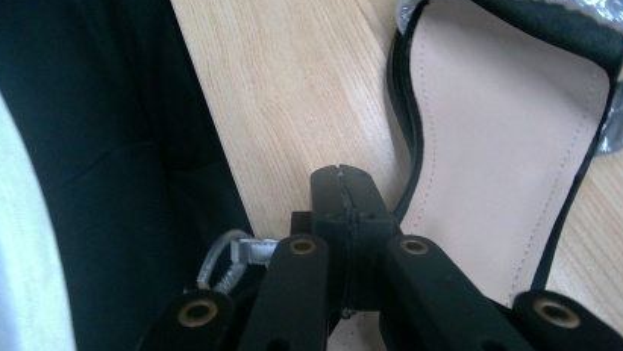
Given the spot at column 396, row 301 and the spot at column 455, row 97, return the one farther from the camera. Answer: The spot at column 455, row 97.
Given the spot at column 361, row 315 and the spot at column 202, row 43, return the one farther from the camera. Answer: The spot at column 202, row 43.
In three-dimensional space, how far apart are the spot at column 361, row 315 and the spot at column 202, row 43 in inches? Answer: 5.8 inches.
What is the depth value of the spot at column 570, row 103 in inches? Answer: 5.4 inches.
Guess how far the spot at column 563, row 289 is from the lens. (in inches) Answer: 5.1 inches.
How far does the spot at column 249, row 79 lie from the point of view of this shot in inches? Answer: 6.2 inches.
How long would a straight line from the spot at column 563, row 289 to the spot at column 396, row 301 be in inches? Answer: 4.2 inches.
